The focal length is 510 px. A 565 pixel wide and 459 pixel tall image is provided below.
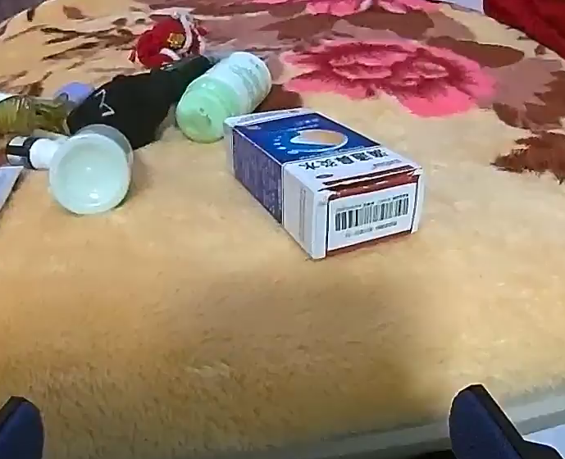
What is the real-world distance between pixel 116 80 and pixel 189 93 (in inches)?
2.15

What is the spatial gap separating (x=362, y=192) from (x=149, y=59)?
0.335 metres

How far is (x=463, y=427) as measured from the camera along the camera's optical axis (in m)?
0.103

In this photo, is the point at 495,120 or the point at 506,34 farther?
the point at 506,34

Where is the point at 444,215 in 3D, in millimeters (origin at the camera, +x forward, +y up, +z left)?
(230, 7, -77)

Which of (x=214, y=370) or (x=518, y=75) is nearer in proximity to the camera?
(x=214, y=370)

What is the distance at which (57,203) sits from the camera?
0.252m

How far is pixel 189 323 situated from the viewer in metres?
0.184

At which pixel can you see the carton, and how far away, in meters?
(328, 177), 0.197 meters

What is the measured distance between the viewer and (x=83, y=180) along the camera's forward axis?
0.235 metres

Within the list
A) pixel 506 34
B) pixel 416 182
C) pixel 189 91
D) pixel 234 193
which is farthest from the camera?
pixel 506 34

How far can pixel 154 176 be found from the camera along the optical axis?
292 millimetres

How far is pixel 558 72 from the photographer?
1.594ft

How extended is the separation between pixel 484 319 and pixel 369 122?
229 mm

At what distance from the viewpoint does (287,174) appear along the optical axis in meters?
0.209

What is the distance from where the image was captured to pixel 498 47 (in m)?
0.532

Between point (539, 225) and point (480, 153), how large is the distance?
0.307 feet

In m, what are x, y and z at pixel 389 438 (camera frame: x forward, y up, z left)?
(0.208, -0.092, -0.049)
